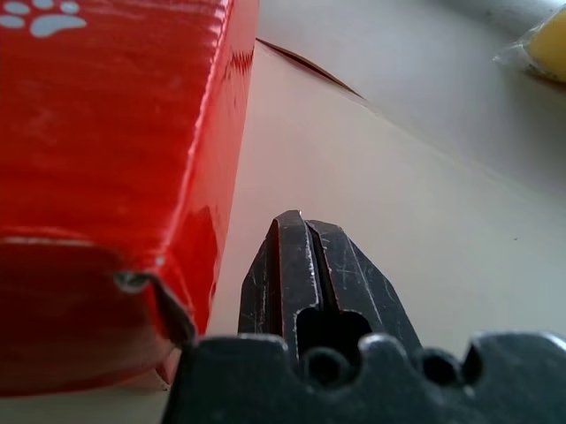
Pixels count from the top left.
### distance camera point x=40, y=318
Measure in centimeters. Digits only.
6.9

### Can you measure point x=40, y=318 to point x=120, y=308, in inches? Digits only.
0.7

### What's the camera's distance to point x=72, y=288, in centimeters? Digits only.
6.3

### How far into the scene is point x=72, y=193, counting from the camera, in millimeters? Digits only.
68

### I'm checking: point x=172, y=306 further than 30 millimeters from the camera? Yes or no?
Yes.

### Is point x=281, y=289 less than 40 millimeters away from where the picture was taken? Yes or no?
No.

